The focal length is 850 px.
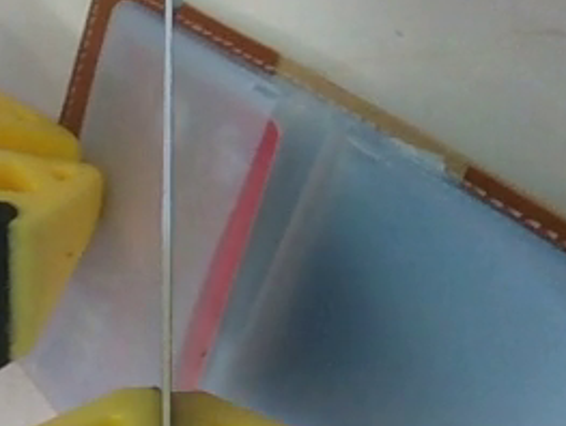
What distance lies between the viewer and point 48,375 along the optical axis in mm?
219

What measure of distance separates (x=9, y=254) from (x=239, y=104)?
0.054 metres

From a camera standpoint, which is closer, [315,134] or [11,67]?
[315,134]

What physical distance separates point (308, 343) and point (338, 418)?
0.014 metres

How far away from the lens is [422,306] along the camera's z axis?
0.146 m

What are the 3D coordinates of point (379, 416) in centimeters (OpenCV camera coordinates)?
(1.6, 3.5, 15.3)

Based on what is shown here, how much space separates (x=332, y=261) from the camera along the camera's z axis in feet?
0.513

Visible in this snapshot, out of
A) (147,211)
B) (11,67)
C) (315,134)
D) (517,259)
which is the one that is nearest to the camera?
(517,259)

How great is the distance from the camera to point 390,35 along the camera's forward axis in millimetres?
146

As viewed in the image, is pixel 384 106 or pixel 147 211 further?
pixel 147 211

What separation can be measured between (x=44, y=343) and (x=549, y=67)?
145 millimetres

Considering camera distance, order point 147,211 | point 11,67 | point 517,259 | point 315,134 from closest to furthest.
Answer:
point 517,259 < point 315,134 < point 147,211 < point 11,67

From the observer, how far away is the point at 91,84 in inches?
7.68

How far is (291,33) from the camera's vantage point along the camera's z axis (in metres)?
0.159

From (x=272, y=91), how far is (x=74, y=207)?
4.6 cm

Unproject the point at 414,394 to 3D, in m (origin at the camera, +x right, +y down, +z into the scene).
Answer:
(0.021, 0.030, 0.148)

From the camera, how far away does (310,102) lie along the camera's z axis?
15.8 cm

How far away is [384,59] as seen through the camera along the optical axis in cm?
14.8

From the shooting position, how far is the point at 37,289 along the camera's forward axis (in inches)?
6.32

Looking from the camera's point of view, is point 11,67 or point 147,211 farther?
point 11,67

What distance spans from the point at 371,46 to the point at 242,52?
29 millimetres

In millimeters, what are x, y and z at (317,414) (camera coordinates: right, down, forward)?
(6, 37, 162)
